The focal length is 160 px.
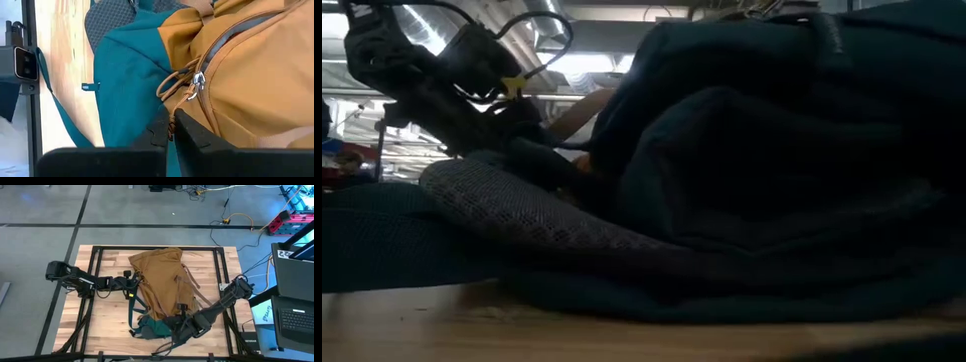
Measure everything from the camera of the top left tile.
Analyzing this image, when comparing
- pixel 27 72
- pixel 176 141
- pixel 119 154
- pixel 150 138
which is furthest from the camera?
pixel 27 72

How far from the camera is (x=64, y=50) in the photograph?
10.64 inches

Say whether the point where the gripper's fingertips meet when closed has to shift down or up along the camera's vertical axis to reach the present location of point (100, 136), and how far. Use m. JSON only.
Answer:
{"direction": "down", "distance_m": 0.063}

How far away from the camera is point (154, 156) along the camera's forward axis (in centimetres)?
3.4

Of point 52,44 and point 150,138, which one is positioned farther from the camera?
point 52,44

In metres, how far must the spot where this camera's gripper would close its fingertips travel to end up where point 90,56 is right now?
0.221

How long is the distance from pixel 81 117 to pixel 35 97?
0.085 meters

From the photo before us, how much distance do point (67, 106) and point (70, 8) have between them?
0.565 ft

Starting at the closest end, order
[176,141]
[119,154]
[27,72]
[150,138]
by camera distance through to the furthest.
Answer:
[119,154] < [150,138] < [176,141] < [27,72]

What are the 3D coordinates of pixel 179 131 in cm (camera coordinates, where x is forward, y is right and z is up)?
(8.3, 1.2, -2.2)

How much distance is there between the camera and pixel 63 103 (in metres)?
0.264

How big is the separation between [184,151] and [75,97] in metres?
0.244

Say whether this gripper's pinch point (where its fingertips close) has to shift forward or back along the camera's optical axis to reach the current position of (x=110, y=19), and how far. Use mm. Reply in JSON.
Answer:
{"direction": "forward", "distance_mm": 123}

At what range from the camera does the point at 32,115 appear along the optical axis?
263mm

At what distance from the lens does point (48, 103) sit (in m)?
0.265

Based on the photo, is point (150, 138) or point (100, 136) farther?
point (100, 136)

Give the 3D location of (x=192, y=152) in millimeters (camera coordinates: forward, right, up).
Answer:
(65, 15, -26)

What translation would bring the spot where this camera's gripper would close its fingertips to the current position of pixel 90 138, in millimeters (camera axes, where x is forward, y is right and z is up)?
(154, -120, -65)

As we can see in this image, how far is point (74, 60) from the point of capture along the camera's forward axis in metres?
0.271

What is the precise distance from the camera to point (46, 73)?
0.261 meters

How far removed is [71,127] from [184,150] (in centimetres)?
23.8

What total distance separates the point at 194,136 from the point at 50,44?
29.7cm

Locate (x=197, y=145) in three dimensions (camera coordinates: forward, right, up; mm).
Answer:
(60, 16, -22)

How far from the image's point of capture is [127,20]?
22.9 centimetres

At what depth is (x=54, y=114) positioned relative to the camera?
264mm

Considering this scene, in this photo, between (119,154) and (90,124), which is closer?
(119,154)

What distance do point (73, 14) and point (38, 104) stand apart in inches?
6.56
